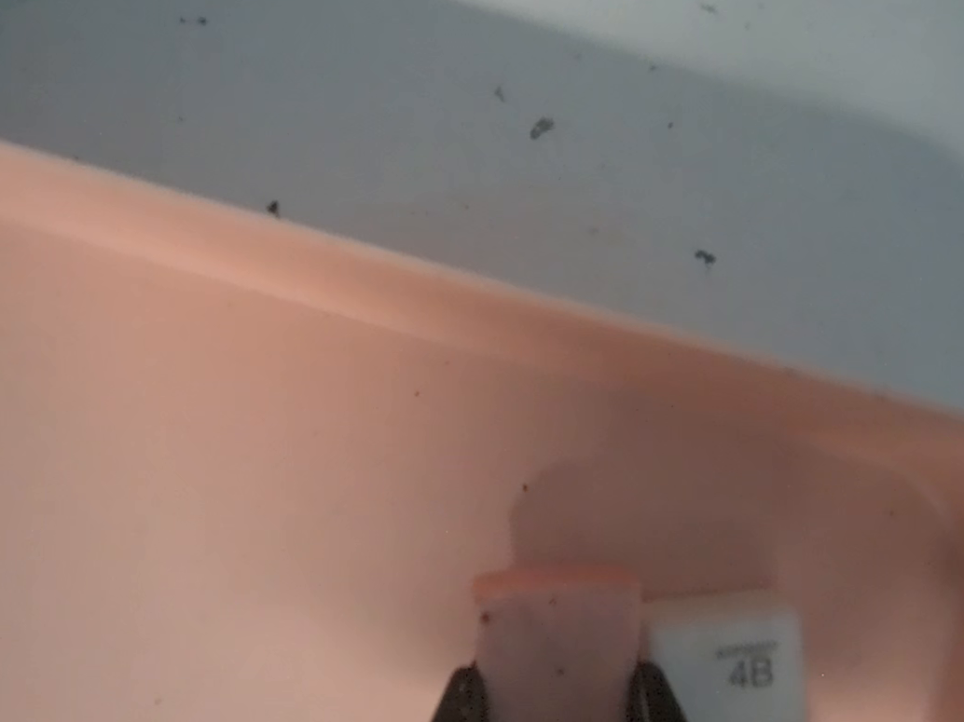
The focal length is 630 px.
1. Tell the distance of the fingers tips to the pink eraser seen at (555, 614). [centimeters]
Around 1.4 cm to the pink eraser seen at (555, 614).
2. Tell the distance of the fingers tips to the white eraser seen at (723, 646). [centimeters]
Around 2.8 cm to the white eraser seen at (723, 646).
